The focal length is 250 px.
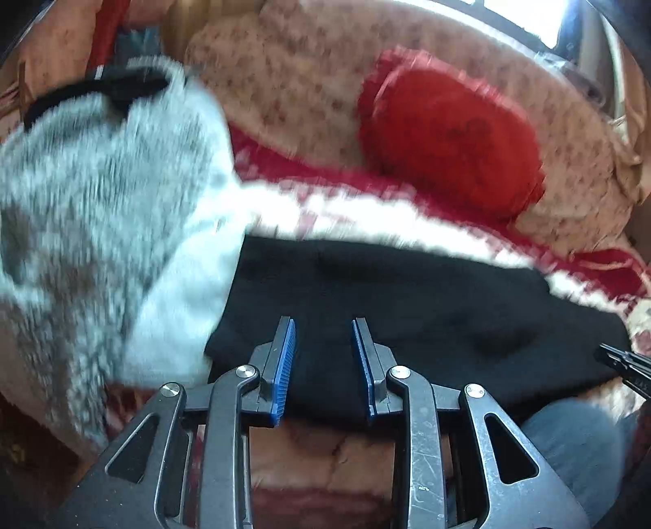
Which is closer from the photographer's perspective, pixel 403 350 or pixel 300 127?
pixel 403 350

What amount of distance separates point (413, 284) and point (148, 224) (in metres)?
0.221

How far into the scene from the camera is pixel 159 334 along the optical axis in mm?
133

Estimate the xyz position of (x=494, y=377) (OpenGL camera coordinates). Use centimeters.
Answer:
(12.6, -8.1, -13.8)

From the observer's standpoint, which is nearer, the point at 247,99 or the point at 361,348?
the point at 361,348

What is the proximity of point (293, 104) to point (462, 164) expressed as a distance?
0.369 meters

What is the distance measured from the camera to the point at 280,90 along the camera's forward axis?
46.1 centimetres

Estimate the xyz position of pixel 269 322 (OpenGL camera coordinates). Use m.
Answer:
(-0.032, -0.034, -0.146)

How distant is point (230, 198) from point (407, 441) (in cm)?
25.3

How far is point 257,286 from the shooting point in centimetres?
16.4

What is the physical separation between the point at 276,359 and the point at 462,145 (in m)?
0.449

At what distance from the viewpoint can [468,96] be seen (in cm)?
31.7

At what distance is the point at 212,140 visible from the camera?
0.281 metres

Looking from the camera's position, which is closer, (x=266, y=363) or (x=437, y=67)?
(x=266, y=363)

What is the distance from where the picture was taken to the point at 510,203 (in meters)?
0.397

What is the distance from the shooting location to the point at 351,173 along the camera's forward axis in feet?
1.295

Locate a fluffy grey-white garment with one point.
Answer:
[102,212]

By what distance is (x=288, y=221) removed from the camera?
25.2cm
